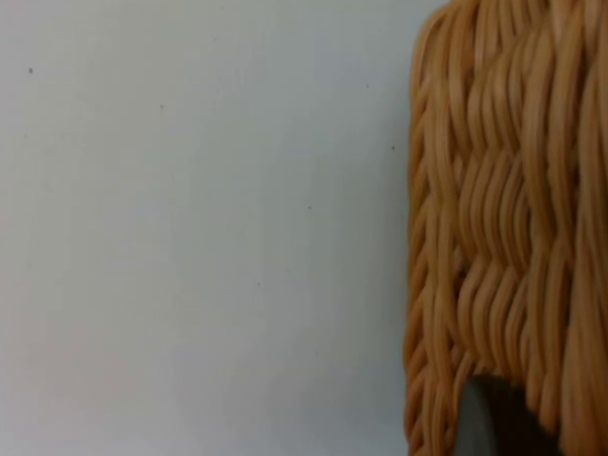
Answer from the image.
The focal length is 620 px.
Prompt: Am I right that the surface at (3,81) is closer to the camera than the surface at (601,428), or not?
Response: nope

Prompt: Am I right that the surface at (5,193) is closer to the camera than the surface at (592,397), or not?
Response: nope

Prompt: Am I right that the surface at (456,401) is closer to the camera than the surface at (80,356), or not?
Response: yep

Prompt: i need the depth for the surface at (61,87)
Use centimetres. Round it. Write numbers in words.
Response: eighteen centimetres

